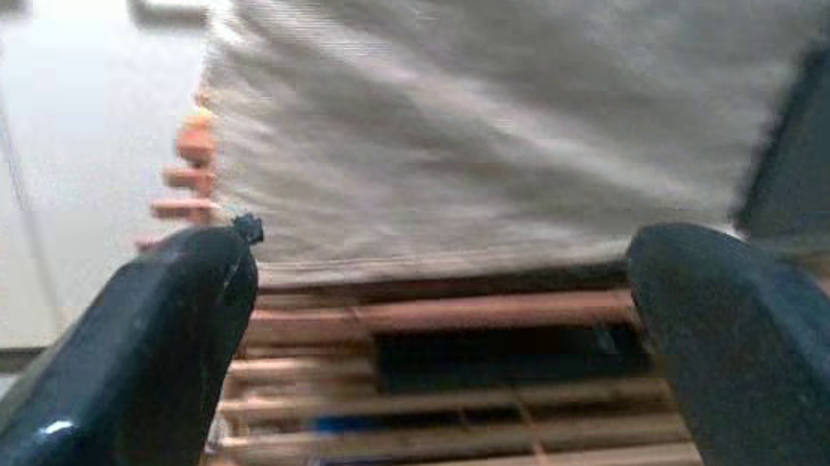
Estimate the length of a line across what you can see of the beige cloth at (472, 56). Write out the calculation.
True span ≈ 29.4 cm
Opposite edges: (210, 56), (799, 56)
Span in the image = 799 - 210 = 589 px
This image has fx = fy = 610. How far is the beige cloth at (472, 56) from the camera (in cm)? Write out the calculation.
Depth = focal length * true span / span in the image = 610 * 29.4 / 589 = 30.4 cm
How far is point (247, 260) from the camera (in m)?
0.096
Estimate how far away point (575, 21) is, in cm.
28.2
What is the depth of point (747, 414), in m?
0.072
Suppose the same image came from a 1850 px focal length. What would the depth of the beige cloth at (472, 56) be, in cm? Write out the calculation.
Depth = focal length * true span / span in the image = 1850 * 29.4 / 589 = 92.3 cm
